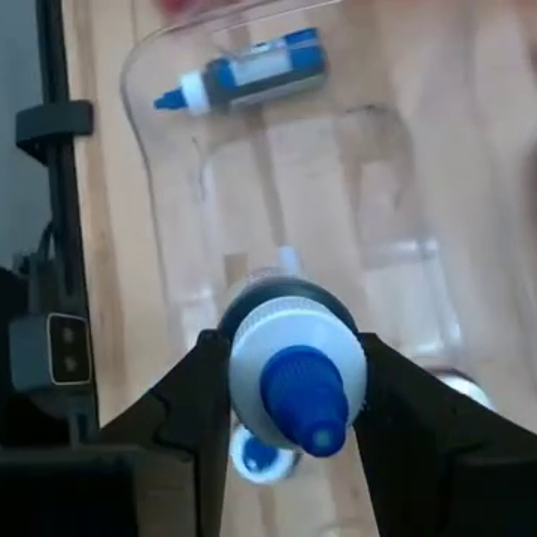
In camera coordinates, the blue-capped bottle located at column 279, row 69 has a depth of 30.8 cm.
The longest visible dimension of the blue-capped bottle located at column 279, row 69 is 11.7 cm.
